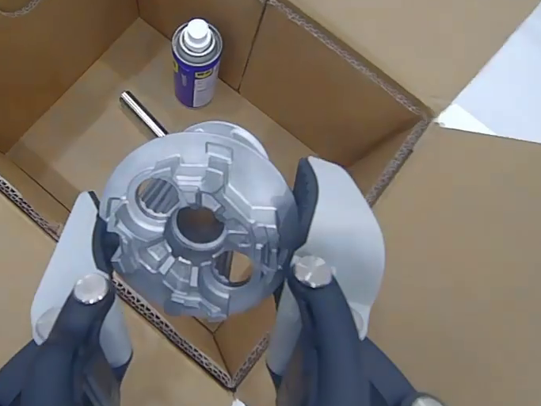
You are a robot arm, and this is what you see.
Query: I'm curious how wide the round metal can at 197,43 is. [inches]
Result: roughly 1.6 in
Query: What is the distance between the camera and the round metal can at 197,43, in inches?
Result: roughly 12.7 in
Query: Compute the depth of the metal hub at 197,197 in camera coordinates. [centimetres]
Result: roughly 10.8 cm
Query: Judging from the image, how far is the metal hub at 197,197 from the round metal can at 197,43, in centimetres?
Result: roughly 24.4 cm
